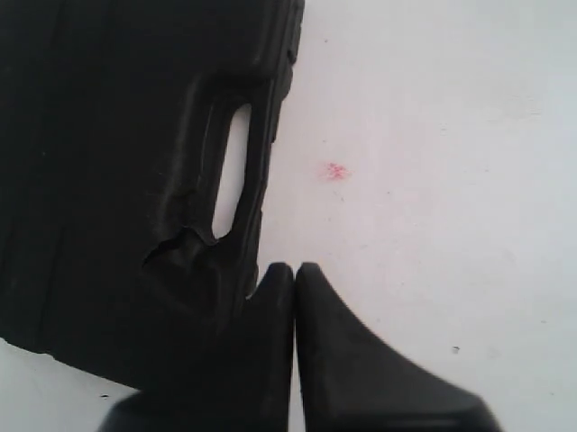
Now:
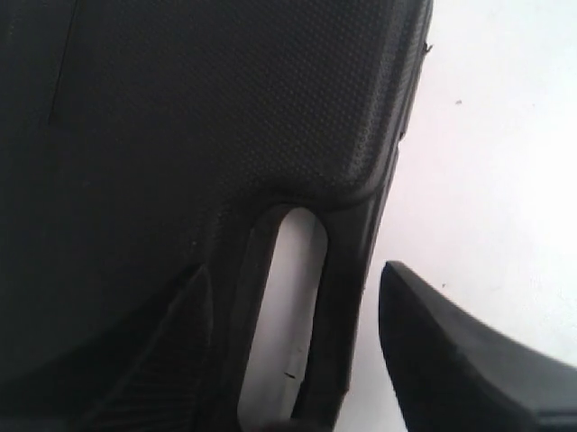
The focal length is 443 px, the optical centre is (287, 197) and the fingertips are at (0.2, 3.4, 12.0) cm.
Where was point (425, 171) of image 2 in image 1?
[313, 82]
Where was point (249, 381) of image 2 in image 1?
[216, 215]
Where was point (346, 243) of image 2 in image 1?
[261, 103]
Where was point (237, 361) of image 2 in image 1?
[208, 188]
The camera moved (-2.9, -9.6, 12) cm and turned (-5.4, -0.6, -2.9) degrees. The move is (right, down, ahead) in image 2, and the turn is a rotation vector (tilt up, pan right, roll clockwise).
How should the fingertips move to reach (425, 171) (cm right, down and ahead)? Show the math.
Match in image 1: (313, 82)
Lens distortion: small
Corrected for the turn = (313, 82) rotated by (5.4, 0.6, 2.9) degrees = (326, 38)
Parallax in y = 38 - 171 = -133 px
Pixels from centre = 38 - 197 = -159 px
Depth = (focal length * move down - pixels from centre * move ahead) / parallax = (443 * (-9.6) - (-159) * 12) / (-133) = (-4252.8 - (-1908)) / (-133) = -2344.8 / (-133) = 17.6 cm
Right of the camera = (x - centre x) * depth / focal length = (425 - 287) * 17.6 / 443 = 5.5 cm
Down from the camera = (y - centre y) * depth / focal length = (171 - 197) * 17.6 / 443 = -1.0 cm
Offset = (right, down, depth) - fingertips = (5.5, -1.0, 17.6) - (0.2, 3.4, 12.0) = (5.3, -4.4, 5.6) cm
Between the fingers? no
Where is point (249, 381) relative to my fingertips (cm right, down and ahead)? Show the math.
Match in image 1: (216, 215)
Lens distortion: small
Corrected for the turn = (216, 215) rotated by (5.4, 0.6, 2.9) degrees = (221, 170)
Parallax in y = 170 - 381 = -211 px
Pixels from centre = 170 - 197 = -27 px
Depth = (focal length * move down - pixels from centre * move ahead) / parallax = (443 * (-9.6) - (-27) * 12) / (-211) = (-4252.8 - (-324)) / (-211) = -3928.8 / (-211) = 18.6 cm
Right of the camera = (x - centre x) * depth / focal length = (249 - 287) * 18.6 / 443 = -1.6 cm
Down from the camera = (y - centre y) * depth / focal length = (381 - 197) * 18.6 / 443 = 7.7 cm
Offset = (right, down, depth) - fingertips = (-1.6, 7.7, 18.6) - (0.2, 3.4, 12.0) = (-1.8, 4.3, 6.6) cm
Between the fingers? no
